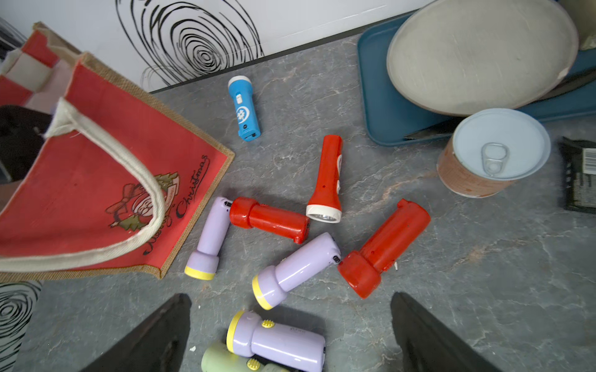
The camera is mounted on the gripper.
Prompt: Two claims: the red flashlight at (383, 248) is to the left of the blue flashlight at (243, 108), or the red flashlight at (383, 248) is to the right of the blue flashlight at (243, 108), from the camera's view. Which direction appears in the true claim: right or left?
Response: right

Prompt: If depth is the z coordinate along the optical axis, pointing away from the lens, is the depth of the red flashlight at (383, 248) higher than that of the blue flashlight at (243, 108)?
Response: no

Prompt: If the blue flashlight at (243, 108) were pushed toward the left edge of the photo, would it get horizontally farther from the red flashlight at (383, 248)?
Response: yes

